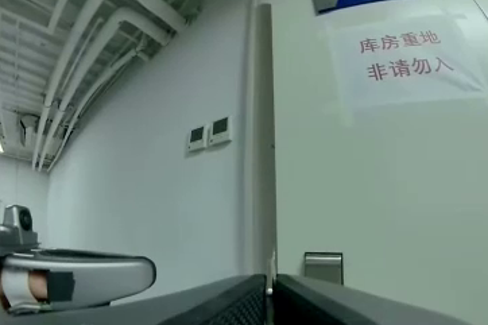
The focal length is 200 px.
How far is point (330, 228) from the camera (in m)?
0.352
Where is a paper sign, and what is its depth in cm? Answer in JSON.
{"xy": [409, 60], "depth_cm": 34.1}
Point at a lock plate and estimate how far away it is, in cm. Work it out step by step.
Pixel: (322, 266)
Endpoints: (303, 268), (343, 268)
Size in the image = 343 − 303 = 40 px
Actual size ≈ 6.9 cm
Distance from the camera = focal length × actual size ÷ size in the image = 200 × 6.9 ÷ 40 = 34.5 cm
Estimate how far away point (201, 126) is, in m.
0.667
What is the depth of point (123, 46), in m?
1.047
